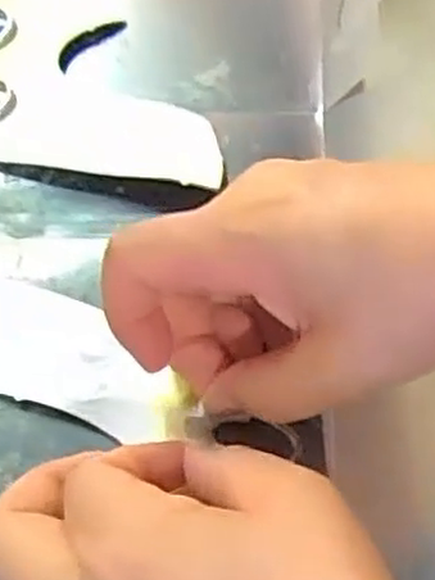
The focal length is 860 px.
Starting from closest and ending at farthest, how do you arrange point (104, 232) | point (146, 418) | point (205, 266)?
point (205, 266), point (146, 418), point (104, 232)

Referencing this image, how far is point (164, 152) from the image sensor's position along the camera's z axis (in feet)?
1.027

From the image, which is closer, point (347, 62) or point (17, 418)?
point (17, 418)

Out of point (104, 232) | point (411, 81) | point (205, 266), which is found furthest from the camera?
point (411, 81)

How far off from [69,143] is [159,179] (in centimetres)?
3.7

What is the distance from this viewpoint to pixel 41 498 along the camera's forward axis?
237mm

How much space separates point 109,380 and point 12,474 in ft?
0.136

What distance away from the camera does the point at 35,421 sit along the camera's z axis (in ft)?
0.912

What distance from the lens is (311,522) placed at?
204 millimetres

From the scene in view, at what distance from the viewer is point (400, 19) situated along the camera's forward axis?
136.2 cm

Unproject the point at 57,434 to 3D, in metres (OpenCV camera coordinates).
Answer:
(-0.051, 0.046, 0.276)

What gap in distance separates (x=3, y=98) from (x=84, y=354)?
0.112 meters

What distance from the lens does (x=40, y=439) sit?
0.275 m

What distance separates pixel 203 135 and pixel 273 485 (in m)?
0.149

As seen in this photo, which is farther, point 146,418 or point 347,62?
point 347,62

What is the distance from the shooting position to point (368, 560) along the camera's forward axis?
0.198m

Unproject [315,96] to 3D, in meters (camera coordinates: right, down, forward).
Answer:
(0.037, -0.073, 0.333)

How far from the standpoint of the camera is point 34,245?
308 mm

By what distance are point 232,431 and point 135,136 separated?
114 mm

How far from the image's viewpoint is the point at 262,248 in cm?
22.1

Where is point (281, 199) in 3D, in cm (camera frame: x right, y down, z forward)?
(1.7, -2.3, 22.7)

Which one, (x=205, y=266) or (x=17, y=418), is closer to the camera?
(x=205, y=266)

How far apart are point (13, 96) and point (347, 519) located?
0.687 ft
